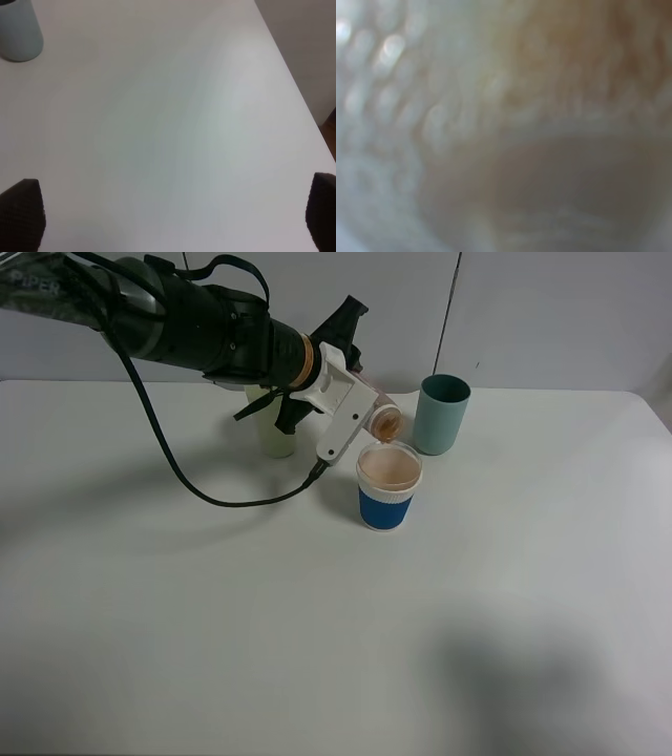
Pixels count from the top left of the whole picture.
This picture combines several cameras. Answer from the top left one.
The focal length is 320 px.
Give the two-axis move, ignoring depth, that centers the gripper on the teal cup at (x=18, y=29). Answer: 0.185 meters to the left / 0.036 meters up
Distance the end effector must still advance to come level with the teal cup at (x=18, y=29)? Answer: 0.309 meters
